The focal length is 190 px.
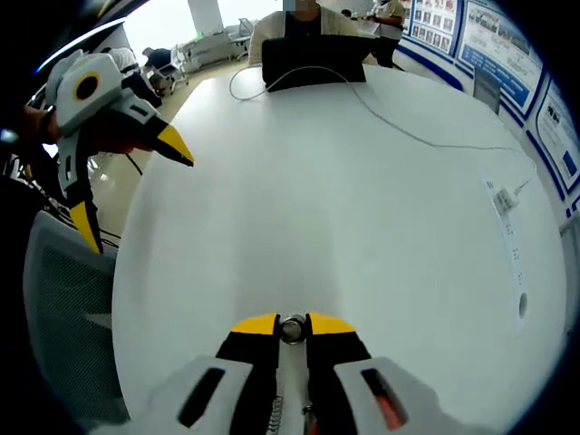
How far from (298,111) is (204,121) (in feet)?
0.563

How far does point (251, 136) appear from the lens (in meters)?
0.247

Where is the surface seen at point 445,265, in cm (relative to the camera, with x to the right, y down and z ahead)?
(15.7, 4.3, 14.8)

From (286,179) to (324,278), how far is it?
0.369ft

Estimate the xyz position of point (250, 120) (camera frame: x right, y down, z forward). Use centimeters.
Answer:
(-6.9, -16.7, 26.8)

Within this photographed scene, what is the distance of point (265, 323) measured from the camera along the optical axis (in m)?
0.089

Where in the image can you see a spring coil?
[275,412]

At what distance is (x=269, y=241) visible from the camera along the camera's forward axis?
0.576ft

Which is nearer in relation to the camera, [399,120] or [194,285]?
[194,285]

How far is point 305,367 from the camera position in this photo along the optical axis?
12.4 centimetres

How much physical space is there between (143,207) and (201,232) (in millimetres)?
124

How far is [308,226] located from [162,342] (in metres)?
0.195

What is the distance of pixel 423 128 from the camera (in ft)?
0.799

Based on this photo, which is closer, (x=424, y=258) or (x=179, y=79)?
(x=424, y=258)

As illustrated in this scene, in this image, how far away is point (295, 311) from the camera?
5.76 inches

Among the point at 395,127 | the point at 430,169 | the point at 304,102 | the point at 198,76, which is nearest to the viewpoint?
the point at 430,169

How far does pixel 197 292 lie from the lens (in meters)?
0.157

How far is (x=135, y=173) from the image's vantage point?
145.5 cm
